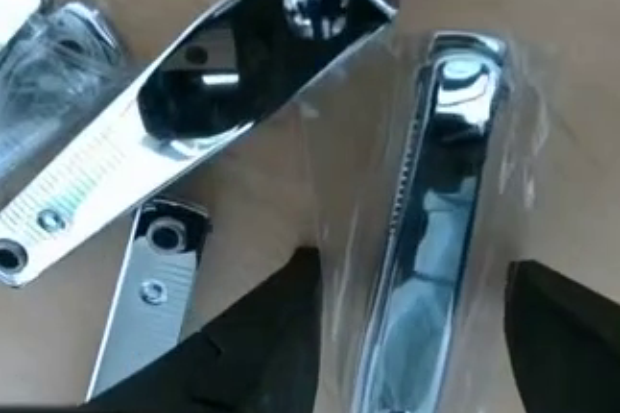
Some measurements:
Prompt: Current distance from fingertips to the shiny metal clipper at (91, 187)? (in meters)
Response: 0.056

